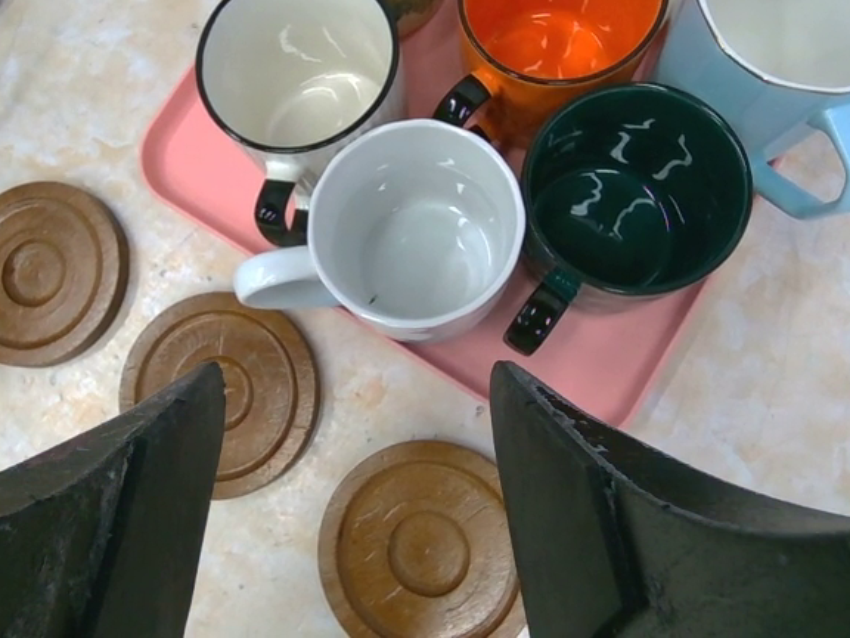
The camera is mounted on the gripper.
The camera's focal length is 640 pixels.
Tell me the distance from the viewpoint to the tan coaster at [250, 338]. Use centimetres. About 34.4 centimetres.
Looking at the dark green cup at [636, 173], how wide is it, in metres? About 0.092 metres.
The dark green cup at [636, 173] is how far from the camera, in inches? About 12.5 inches.
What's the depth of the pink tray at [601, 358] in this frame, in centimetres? About 32.4 centimetres.
